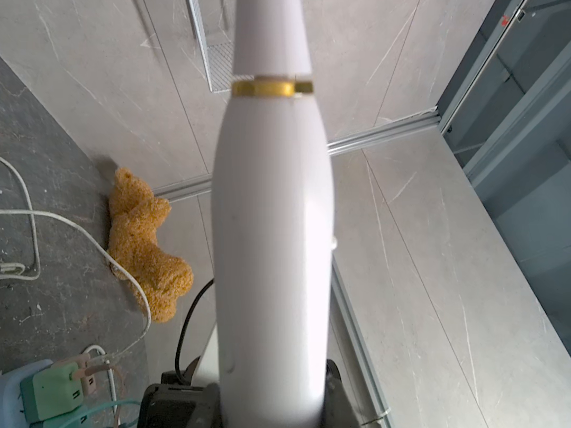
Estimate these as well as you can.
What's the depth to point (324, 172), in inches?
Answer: 2.6 inches.
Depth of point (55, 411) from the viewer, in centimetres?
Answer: 32.8 centimetres.
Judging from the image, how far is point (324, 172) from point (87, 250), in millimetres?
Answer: 672 millimetres.
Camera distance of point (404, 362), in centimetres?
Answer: 82.9 centimetres.
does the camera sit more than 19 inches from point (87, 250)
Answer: Yes.
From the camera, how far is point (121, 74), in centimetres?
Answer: 62.8 centimetres.
